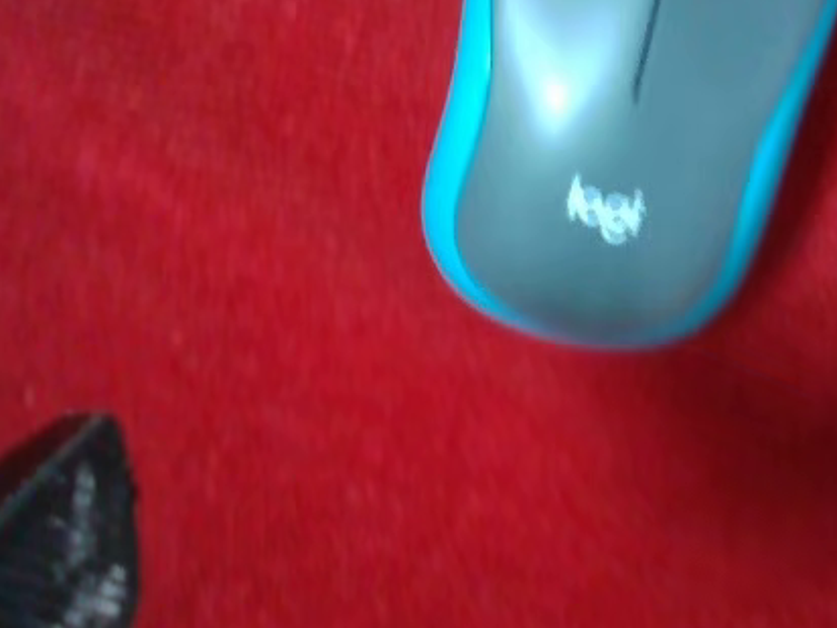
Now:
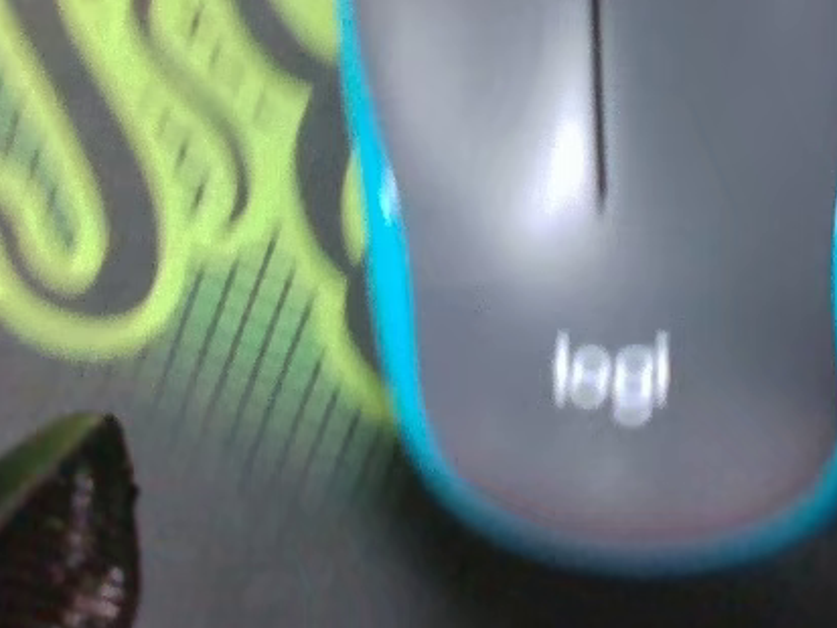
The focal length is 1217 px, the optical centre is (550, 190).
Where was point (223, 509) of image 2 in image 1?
out of view
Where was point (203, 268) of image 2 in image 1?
out of view
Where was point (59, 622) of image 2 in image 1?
on the gripper
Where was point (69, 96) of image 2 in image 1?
out of view
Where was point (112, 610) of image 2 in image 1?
on the gripper
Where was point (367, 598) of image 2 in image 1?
out of view
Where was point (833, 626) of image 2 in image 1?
out of view
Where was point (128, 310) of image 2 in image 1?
out of view
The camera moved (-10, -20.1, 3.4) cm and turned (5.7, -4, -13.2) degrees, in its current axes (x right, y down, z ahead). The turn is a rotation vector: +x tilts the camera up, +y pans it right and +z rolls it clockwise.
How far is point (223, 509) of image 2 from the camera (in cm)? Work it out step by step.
In image 1: out of view, so can't triangulate
Estimated depth ≈ 16.7 cm
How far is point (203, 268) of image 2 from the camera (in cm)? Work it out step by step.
In image 1: out of view, so can't triangulate
Estimated depth ≈ 16.0 cm
